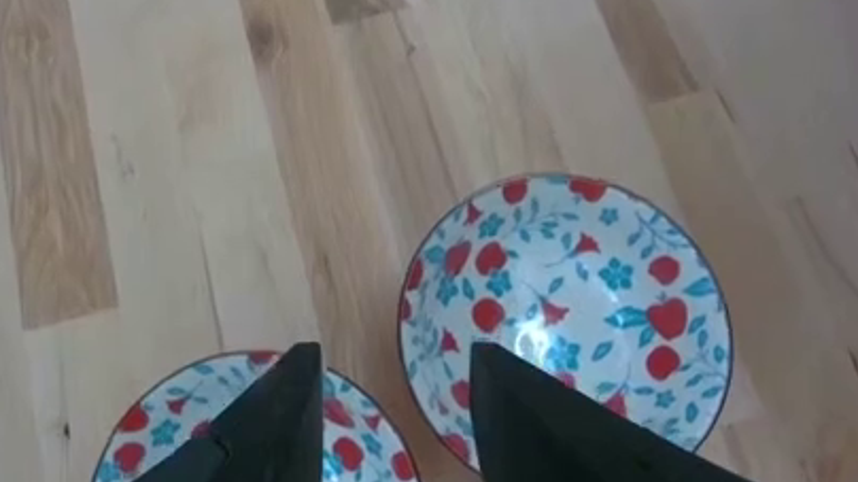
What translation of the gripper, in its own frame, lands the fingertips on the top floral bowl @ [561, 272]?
8.8 centimeters to the right, 5.7 centimeters down and 17.9 centimeters forward
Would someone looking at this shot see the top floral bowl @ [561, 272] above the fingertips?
yes
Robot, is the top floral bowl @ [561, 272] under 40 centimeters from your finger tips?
yes
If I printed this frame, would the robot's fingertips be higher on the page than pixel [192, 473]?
yes
